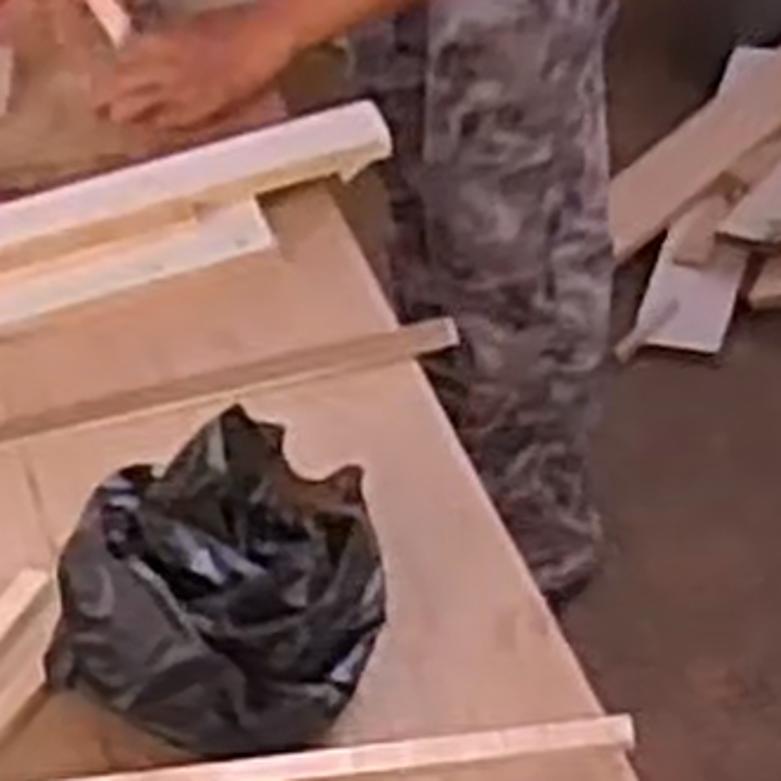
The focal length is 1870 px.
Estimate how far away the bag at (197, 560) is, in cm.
113.9
